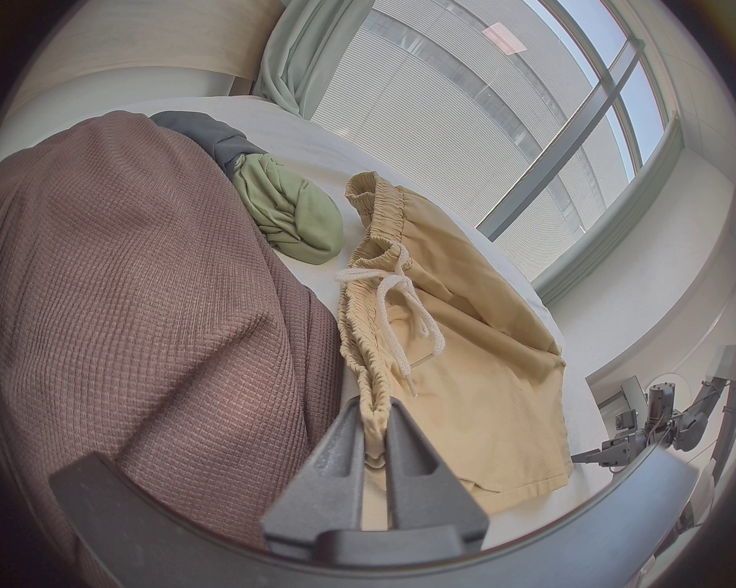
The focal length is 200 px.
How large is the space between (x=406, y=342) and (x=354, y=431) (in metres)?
0.104

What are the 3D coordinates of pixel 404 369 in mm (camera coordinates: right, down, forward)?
(24, 49, 126)

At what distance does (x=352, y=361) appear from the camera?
92mm

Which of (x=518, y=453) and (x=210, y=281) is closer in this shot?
(x=210, y=281)

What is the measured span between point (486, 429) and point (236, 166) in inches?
12.50

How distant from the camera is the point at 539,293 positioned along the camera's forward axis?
1.432 m

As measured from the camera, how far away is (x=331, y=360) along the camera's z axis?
0.117 metres

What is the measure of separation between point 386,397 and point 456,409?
0.117 metres

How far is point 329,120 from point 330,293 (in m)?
1.130

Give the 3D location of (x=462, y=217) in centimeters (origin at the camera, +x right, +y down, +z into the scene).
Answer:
(64.4, -52.6, 126.0)

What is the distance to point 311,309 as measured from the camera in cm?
12.9

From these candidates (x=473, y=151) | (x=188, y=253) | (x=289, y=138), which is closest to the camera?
(x=188, y=253)

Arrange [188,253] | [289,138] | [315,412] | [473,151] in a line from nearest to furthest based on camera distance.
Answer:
[188,253] → [315,412] → [289,138] → [473,151]

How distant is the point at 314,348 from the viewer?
113 mm

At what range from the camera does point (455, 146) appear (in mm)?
941

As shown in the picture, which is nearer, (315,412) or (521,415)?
(315,412)

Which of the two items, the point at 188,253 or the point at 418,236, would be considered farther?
the point at 418,236

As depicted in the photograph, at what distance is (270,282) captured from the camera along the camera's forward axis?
10.6 cm

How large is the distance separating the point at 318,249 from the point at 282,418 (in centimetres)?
13.3

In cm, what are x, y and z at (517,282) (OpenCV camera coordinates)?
(66.2, -5.0, 77.0)

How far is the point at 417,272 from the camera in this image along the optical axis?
17.5 centimetres

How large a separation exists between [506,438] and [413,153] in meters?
1.255

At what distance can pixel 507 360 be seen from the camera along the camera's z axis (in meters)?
0.223
